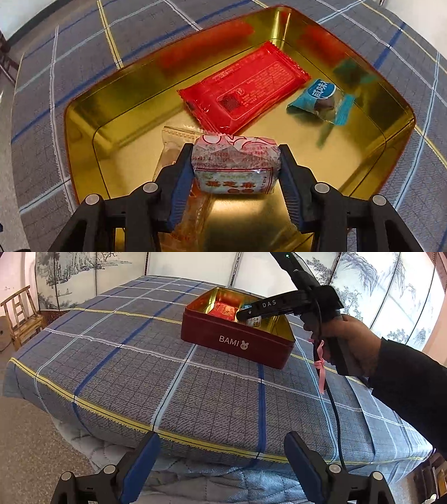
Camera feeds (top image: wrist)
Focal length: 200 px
10 centimetres wide hole, the red flat packet located at (243, 86) pass or not
Return a boolean. true
Order the white-and-red wrapped snack block located at (237, 164) and the red flat packet located at (243, 86) by distance to the camera: which is closest? white-and-red wrapped snack block
